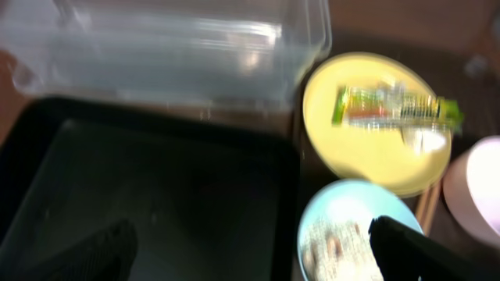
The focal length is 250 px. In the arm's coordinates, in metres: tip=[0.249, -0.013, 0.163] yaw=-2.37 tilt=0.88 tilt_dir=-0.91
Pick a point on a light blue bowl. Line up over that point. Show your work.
Light blue bowl: at (349, 200)
Going straight down, the gripper lands at: (226, 243)
Offset right in the image ~ 0.129 m
Offset up in the image ~ 0.045 m
Image right, in the arm's axes = (cos(yaw), sin(yaw)) = (cos(-2.37), sin(-2.37)) = (-0.717, -0.697)
Image up, in the arm's axes = (-sin(yaw), cos(yaw)) = (0.697, -0.717)
Move = offset right * image right + offset up * image up = 0.129 * (-0.717, -0.697) + 0.045 * (0.697, -0.717) = (-0.061, -0.122) m
New position = tip + move = (0.249, -0.013) + (-0.061, -0.122) = (0.188, -0.135) m
Length of the move = sqrt((-0.061)**2 + (-0.122)**2) = 0.136 m
Lined up before moving (within 0.02 m)? 0.136 >= 0.02, so no
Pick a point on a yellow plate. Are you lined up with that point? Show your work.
Yellow plate: at (363, 154)
Going straight down, the gripper lands at: (226, 243)
Offset right in the image ~ 0.157 m
Offset up in the image ~ 0.100 m
Image right, in the arm's axes = (cos(yaw), sin(yaw)) = (cos(-2.37), sin(-2.37)) = (-0.717, -0.697)
Image up, in the arm's axes = (-sin(yaw), cos(yaw)) = (0.697, -0.717)
Move = offset right * image right + offset up * image up = 0.157 * (-0.717, -0.697) + 0.100 * (0.697, -0.717) = (-0.043, -0.181) m
New position = tip + move = (0.249, -0.013) + (-0.043, -0.181) = (0.206, -0.194) m
Length of the move = sqrt((-0.043)**2 + (-0.181)**2) = 0.186 m
Lined up (within 0.02 m)? 0.186 >= 0.02, so no
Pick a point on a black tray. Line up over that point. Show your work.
Black tray: at (105, 164)
Going straight down, the gripper lands at: (226, 243)
Offset right in the image ~ -0.130 m
Offset up in the image ~ 0.074 m
Image right, in the arm's axes = (cos(yaw), sin(yaw)) = (cos(-2.37), sin(-2.37)) = (-0.717, -0.697)
Image up, in the arm's axes = (-sin(yaw), cos(yaw)) = (0.697, -0.717)
Move = offset right * image right + offset up * image up = -0.130 * (-0.717, -0.697) + 0.074 * (0.697, -0.717) = (0.145, 0.038) m
New position = tip + move = (0.249, -0.013) + (0.145, 0.038) = (0.394, 0.025) m
Length of the move = sqrt(0.145**2 + 0.038**2) = 0.150 m
Lined up before moving (within 0.02 m)? 0.150 >= 0.02, so no
